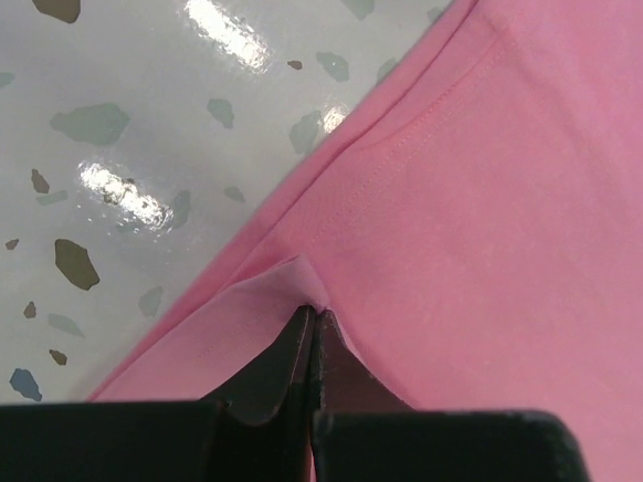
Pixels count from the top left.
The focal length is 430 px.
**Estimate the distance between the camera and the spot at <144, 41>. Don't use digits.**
Fifteen centimetres

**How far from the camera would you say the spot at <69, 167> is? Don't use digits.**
Sixteen centimetres

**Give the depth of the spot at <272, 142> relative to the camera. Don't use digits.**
Sixteen centimetres

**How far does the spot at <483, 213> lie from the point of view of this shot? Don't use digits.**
Eighteen centimetres

